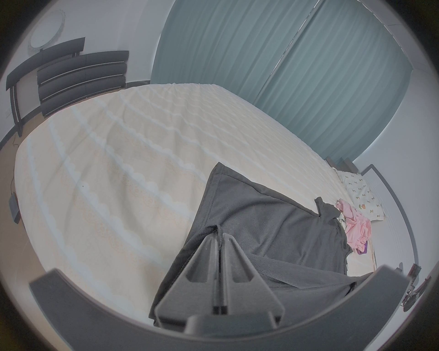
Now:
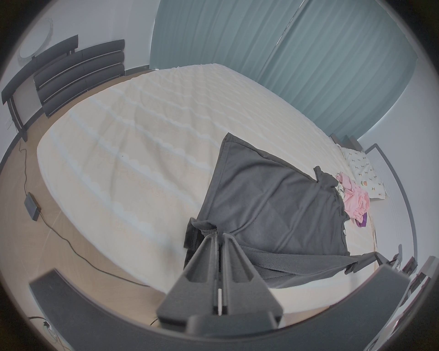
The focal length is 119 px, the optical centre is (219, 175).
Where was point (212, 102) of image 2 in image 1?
[203, 124]
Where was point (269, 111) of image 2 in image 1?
[266, 135]
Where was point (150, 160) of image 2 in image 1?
[112, 197]
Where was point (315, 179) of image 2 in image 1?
[317, 213]
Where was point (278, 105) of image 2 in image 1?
[275, 129]
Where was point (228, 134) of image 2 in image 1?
[219, 163]
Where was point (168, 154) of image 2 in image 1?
[136, 190]
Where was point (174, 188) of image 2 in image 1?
[137, 242]
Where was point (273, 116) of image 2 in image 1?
[271, 141]
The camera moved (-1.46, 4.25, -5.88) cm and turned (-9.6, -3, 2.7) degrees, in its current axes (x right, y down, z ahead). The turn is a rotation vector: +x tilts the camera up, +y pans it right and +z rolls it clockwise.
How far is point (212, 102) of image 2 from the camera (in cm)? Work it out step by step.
Same point in image 1: (203, 124)
Lens distortion: too large to triangulate
Depth by eye: about 39.3 cm
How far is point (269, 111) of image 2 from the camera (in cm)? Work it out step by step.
Same point in image 1: (266, 135)
Lens distortion: too large to triangulate
Depth by eye: about 56.1 cm
